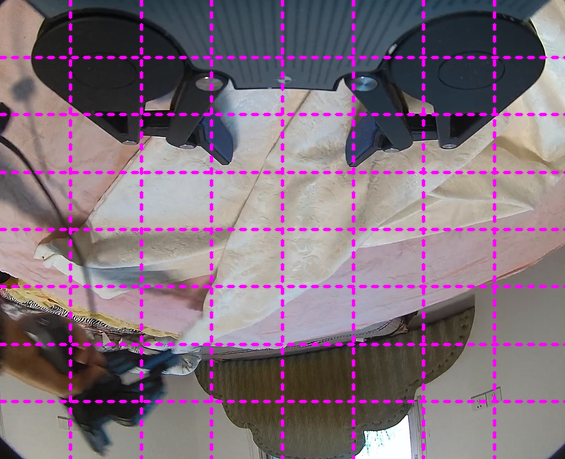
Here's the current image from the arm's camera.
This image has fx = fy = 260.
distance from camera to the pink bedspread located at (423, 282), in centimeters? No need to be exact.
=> 43
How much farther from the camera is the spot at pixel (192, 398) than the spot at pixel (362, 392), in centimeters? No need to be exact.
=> 62
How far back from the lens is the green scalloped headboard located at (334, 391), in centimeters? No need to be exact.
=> 136
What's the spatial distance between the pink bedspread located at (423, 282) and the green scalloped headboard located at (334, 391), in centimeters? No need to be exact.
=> 130
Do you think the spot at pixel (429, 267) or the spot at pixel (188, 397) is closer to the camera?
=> spot at pixel (429, 267)
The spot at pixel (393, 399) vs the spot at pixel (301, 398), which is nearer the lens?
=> spot at pixel (393, 399)
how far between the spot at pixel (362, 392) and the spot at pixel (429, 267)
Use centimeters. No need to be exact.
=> 130
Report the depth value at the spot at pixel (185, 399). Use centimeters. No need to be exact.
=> 184
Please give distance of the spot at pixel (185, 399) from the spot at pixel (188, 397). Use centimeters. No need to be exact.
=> 4
